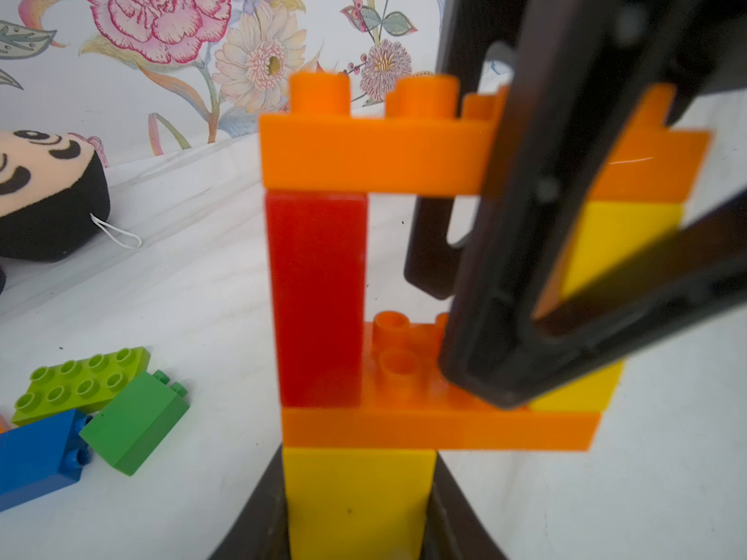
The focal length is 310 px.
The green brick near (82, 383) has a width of 0.03 meters.
